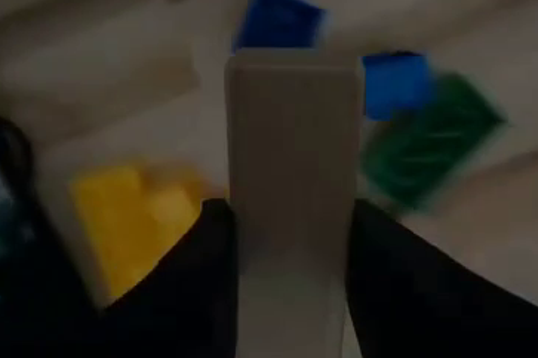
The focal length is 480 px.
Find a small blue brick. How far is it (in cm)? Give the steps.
Pixel: (282, 21)
Edge pixels: (246, 16), (315, 42)
Size in pixels = sqrt((315 - 246)^2 + (42 - 16)^2) = 74 px
Real size: about 3.3 cm
Distance = focal length * real size / size in pixels = 480 * 3.3 / 74 = 21.4 cm
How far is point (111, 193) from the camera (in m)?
0.229
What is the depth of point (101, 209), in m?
0.231
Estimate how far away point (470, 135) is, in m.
0.224
